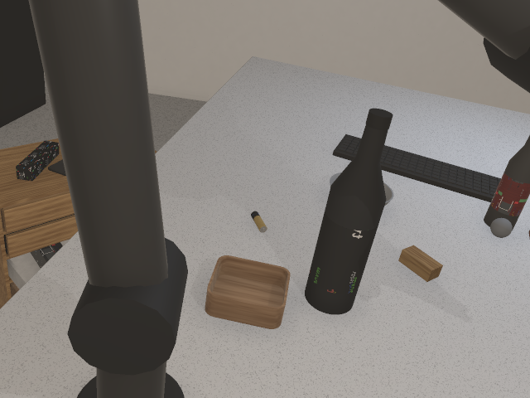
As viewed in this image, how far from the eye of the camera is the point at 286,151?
1.220 meters

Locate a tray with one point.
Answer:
(249,288)

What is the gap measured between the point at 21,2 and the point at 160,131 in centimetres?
95.8

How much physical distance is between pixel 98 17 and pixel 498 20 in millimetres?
245

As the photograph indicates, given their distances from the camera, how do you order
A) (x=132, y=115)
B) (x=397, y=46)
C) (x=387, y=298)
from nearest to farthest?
1. (x=132, y=115)
2. (x=387, y=298)
3. (x=397, y=46)

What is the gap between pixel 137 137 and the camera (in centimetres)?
35.4

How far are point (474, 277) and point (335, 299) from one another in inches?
12.04

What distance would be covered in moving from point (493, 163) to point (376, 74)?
218.4 centimetres

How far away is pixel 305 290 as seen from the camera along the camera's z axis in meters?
0.766

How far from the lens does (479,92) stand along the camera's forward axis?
11.385 feet

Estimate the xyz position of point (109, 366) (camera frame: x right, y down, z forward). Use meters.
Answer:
(-0.132, 0.142, 0.429)

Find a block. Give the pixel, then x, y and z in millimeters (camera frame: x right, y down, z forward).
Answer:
(420,263), at (262, 108, 852)

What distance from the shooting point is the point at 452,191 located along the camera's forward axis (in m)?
1.170

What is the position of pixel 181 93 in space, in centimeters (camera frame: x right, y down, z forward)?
(-57.1, -72.5, 346.8)

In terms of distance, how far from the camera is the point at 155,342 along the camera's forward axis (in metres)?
0.416

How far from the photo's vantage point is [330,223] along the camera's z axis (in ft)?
2.241

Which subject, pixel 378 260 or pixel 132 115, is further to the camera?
pixel 378 260

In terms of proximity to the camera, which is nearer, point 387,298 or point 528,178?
point 387,298

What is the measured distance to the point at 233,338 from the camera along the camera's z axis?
672 millimetres
